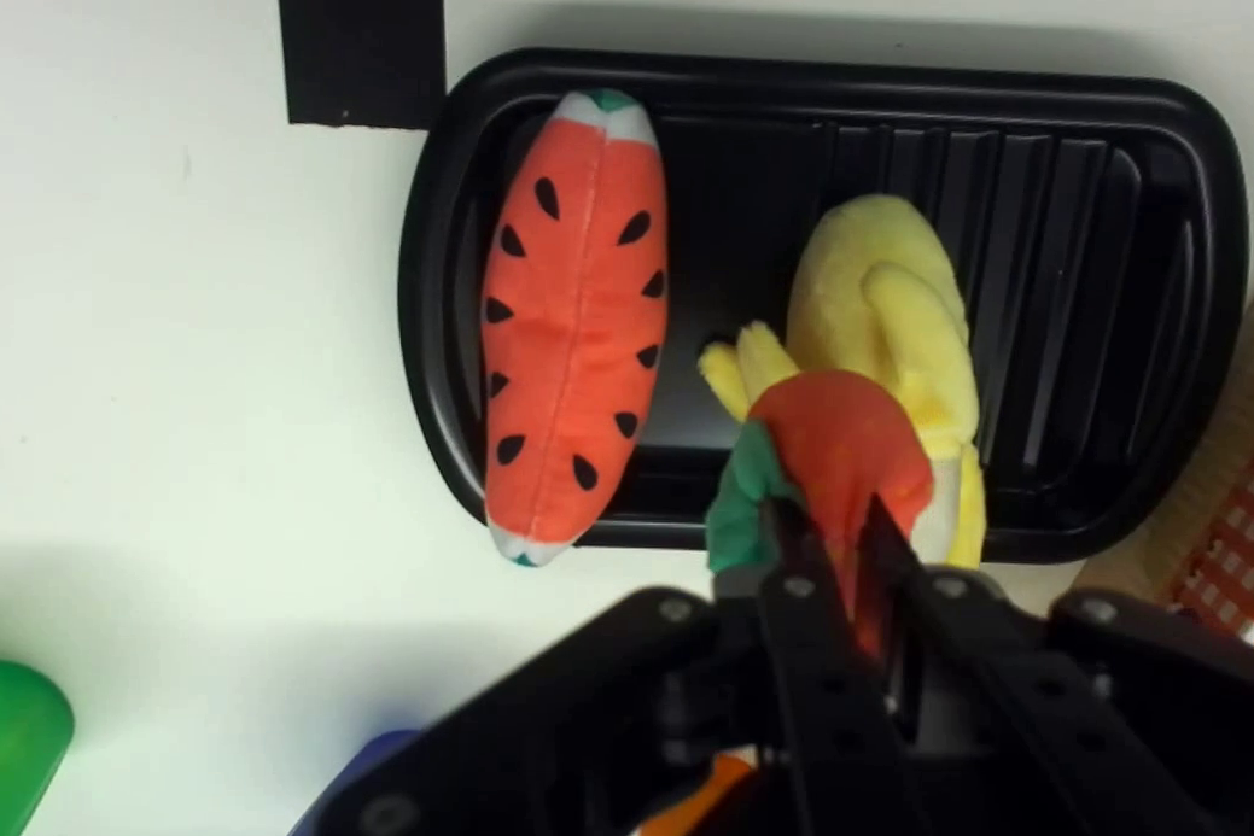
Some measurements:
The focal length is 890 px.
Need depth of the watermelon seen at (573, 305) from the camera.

~0.247 meters

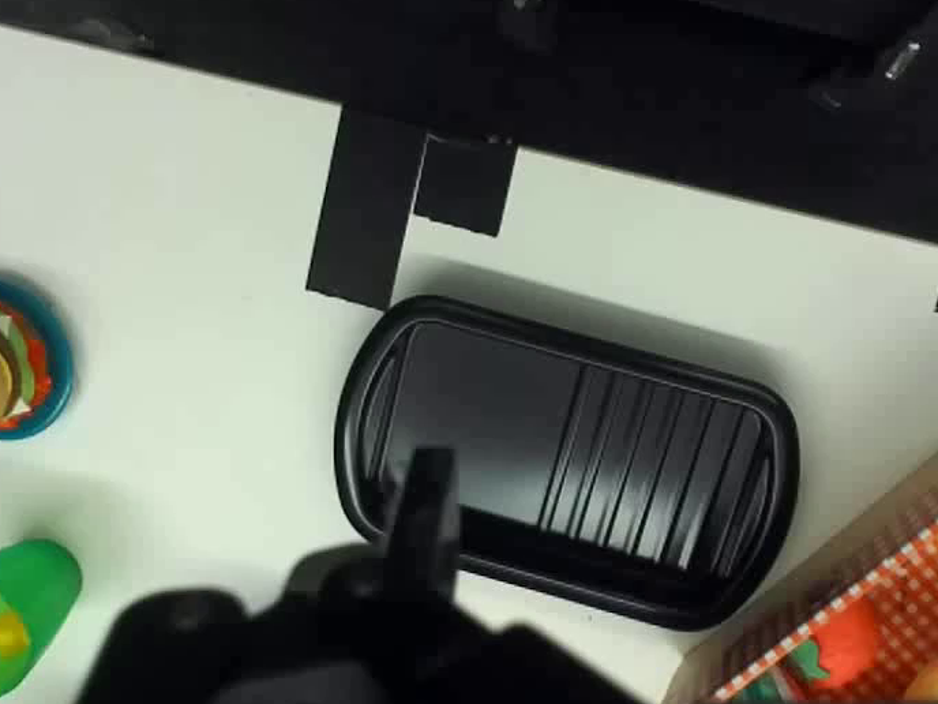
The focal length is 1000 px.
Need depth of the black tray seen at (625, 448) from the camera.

~0.581 meters

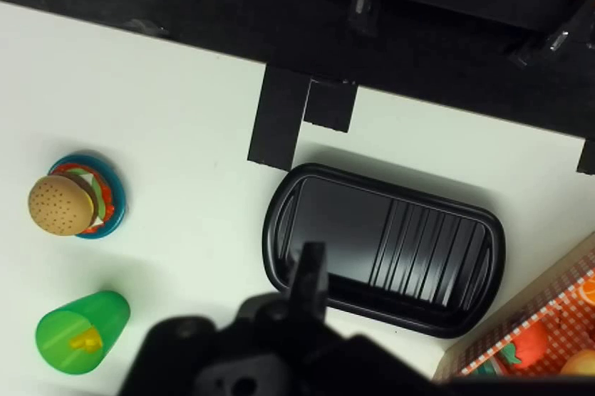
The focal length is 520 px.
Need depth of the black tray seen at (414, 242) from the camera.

~0.580 meters

